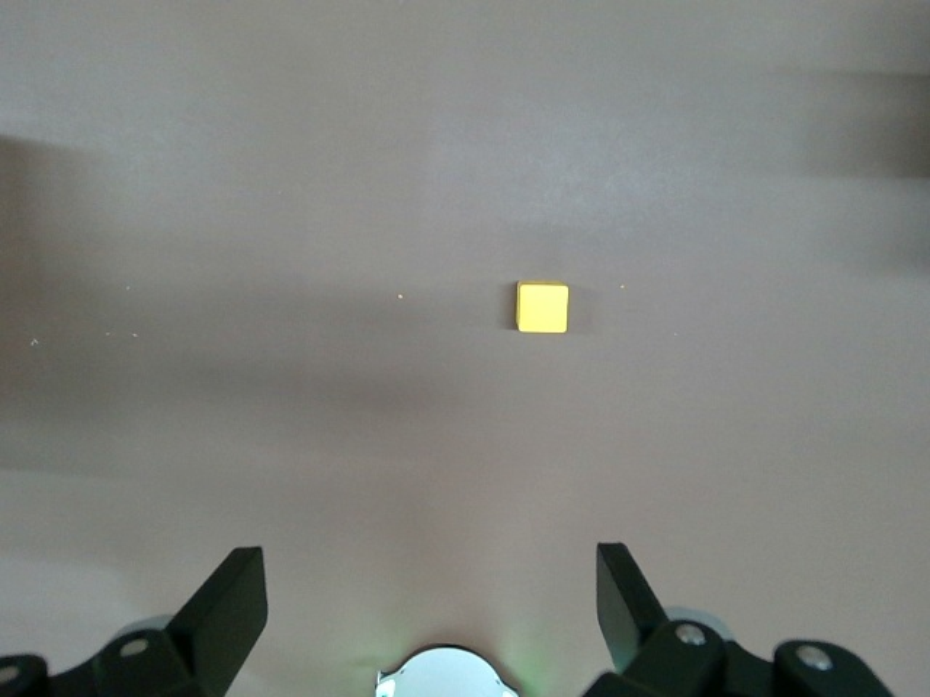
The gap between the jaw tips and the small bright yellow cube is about 44.2 centimeters.
